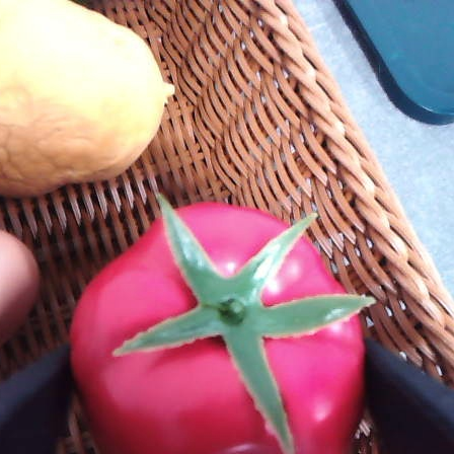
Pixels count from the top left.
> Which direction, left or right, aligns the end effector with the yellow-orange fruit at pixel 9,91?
Left.
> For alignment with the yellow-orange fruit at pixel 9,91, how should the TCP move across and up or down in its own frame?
6.0 centimeters to the left, then 6.5 centimeters up.
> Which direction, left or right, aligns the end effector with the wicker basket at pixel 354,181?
Right.
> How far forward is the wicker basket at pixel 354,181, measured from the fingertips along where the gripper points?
Approximately 3.2 centimeters.
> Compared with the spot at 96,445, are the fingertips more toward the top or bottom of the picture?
Top.
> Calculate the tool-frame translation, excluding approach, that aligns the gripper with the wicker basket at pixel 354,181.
4.0 centimeters to the right, then 4.0 centimeters up.
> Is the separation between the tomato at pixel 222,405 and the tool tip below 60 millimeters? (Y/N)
Y.
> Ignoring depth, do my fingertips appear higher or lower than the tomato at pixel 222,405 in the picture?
Higher.
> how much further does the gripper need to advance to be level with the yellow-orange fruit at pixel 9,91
Approximately 3.3 centimeters.
